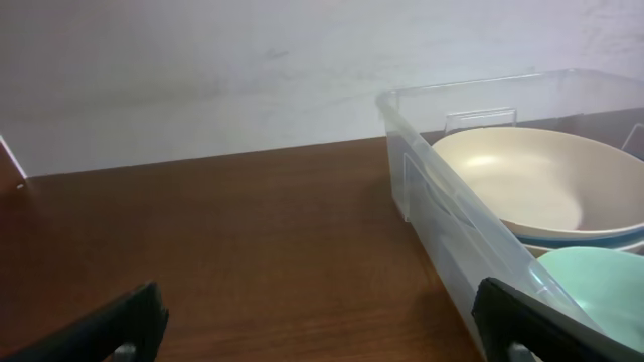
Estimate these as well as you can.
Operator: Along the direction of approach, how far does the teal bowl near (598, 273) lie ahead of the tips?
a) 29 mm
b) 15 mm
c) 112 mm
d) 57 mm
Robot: c
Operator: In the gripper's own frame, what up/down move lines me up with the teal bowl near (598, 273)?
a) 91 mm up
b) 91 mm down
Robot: b
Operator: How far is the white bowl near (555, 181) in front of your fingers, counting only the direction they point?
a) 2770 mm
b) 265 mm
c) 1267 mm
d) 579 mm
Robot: b
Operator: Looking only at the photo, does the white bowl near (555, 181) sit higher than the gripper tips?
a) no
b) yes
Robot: b
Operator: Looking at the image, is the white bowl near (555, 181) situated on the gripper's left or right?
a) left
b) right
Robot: b
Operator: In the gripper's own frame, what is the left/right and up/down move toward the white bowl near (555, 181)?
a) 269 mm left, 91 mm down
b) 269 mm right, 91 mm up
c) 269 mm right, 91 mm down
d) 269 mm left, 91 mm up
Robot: c
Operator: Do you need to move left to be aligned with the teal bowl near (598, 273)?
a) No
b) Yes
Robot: a
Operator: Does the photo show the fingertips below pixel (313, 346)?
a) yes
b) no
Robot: b
